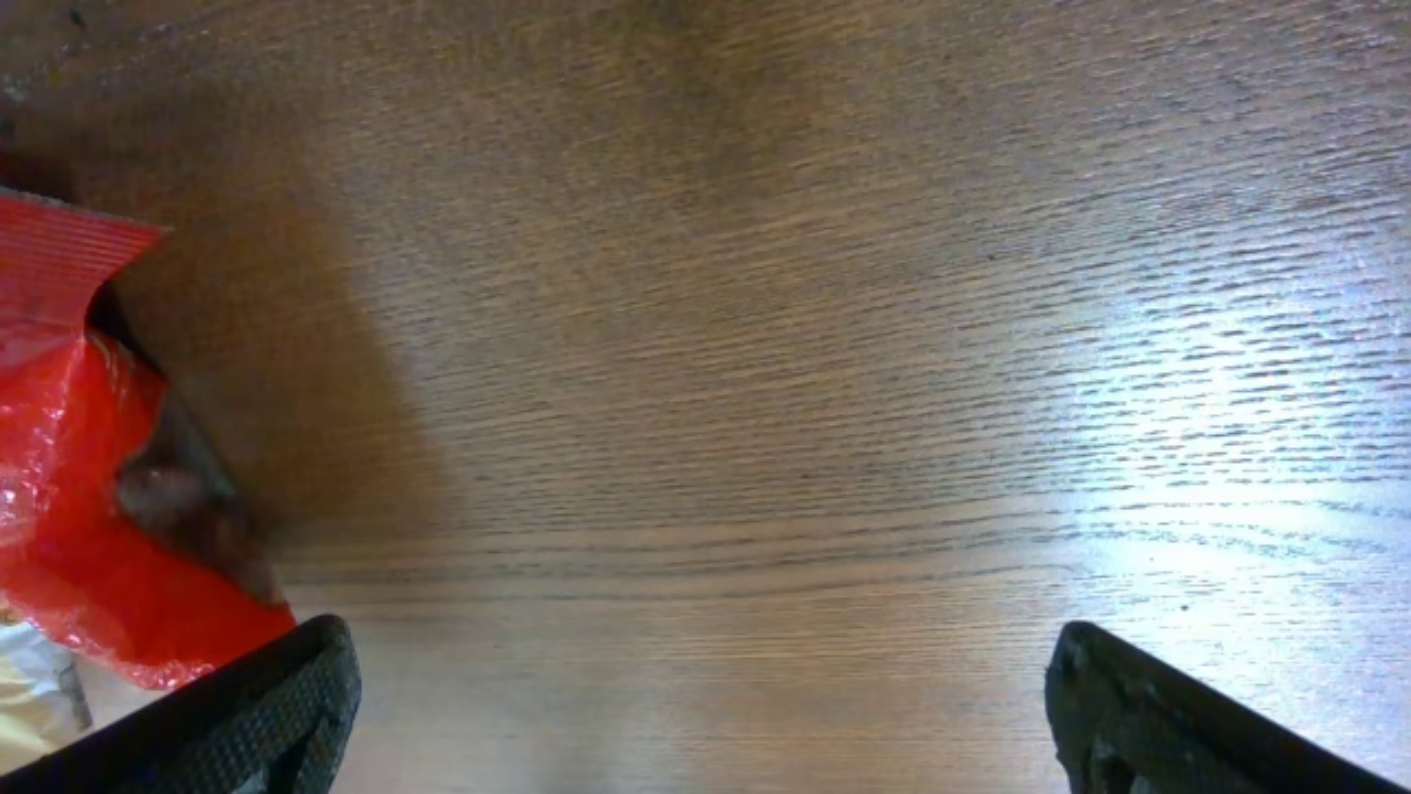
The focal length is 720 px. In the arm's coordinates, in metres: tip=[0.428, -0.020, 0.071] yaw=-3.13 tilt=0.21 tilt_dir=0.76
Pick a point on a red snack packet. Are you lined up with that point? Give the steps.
Red snack packet: at (124, 603)
Going straight down, the gripper lands at: (756, 362)
Gap right in the image ≈ -0.160 m
Gap up in the image ≈ -0.066 m
Image right, in the arm's axes = (cos(yaw), sin(yaw)) = (cos(-3.13), sin(-3.13)) = (-1.000, -0.012)
Image up, in the arm's axes = (-sin(yaw), cos(yaw)) = (0.012, -1.000)
Move = gap right × image right + gap up × image up = -0.160 × (-1.000, -0.012) + (-0.066) × (0.012, -1.000) = (0.159, 0.068) m
Target = tip + move = (0.428, -0.020) + (0.159, 0.068) = (0.587, 0.048) m
Distance to move = √(0.159² + 0.068²) = 0.173 m
Lined up (within 0.02 m)? 0.173 ≥ 0.02, so no
